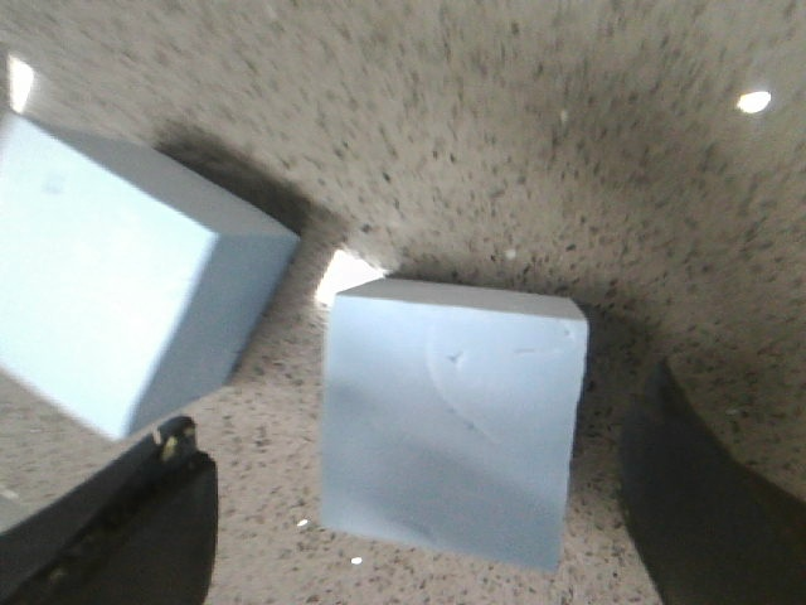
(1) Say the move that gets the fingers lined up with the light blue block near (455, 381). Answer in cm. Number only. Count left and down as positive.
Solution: [-1.0, -0.1]
